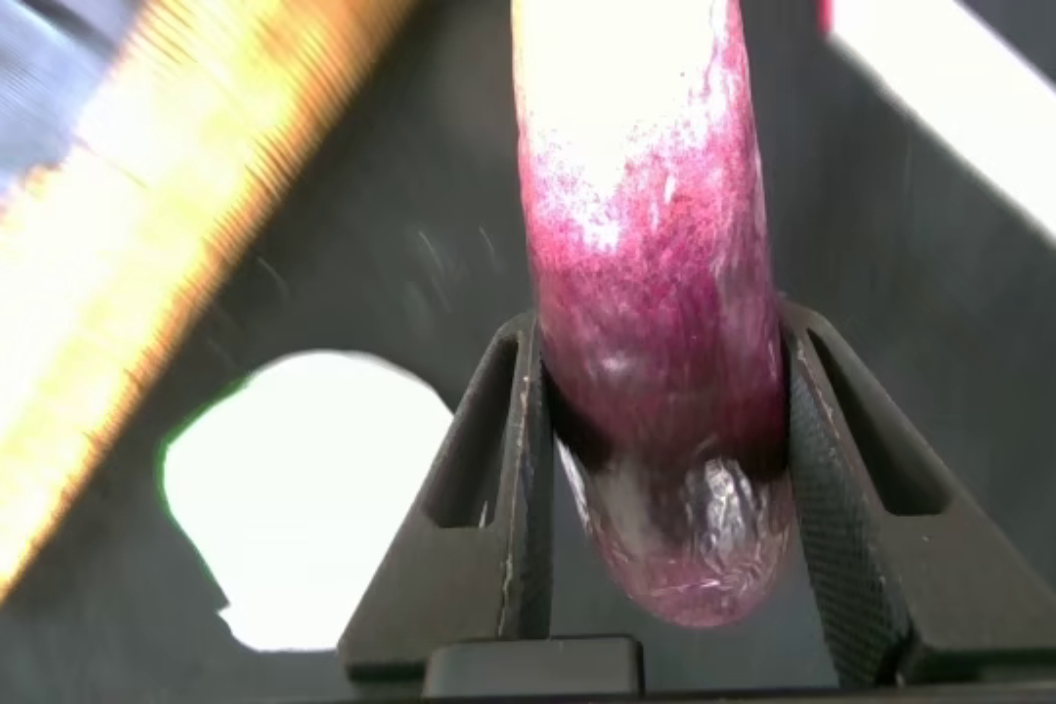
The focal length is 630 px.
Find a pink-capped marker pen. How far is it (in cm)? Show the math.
Location: (922, 45)
Opposite edges: (974, 168), (1051, 82)
Size in the image = sqrt((1051 - 974)^2 + (168 - 82)^2) = 115 px
Physical size: about 3.6 cm
Distance from the camera = focal length * physical size / size in the image = 630 * 3.6 / 115 = 19.7 cm
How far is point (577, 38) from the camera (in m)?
0.086
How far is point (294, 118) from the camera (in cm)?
20.2
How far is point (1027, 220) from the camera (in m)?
0.213
